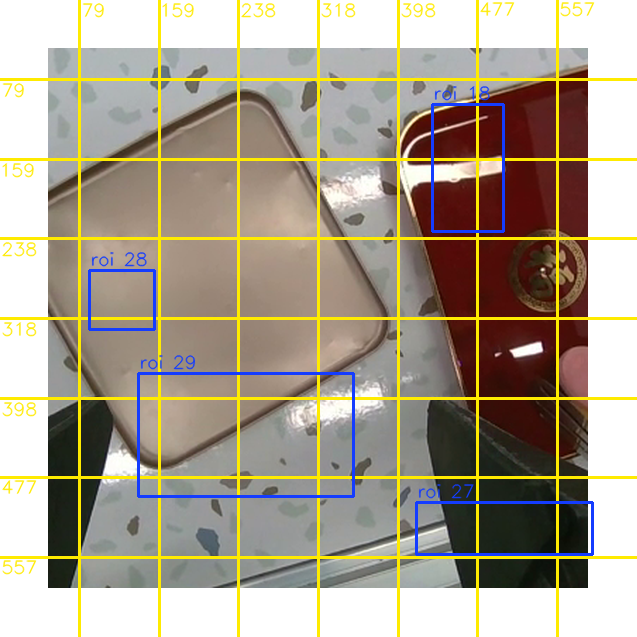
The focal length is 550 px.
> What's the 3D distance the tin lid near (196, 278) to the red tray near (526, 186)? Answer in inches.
roughly 8.9 in
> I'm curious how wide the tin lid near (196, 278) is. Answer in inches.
roughly 7.3 in
